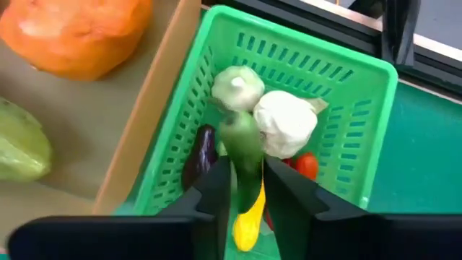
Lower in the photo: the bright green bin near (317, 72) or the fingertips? The fingertips are lower in the photo.
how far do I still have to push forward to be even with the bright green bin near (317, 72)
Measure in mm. In the pointing direction, the distance still to close between the jaws and the bright green bin near (317, 72) is 60 millimetres.
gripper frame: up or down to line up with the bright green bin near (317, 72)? For pointing at the bright green bin near (317, 72), the required vertical shift in gripper coordinates is up.
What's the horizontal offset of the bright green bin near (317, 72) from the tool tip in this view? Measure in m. For the fingers to line up with the bright green bin near (317, 72), the hand should shift 0.046 metres to the right.
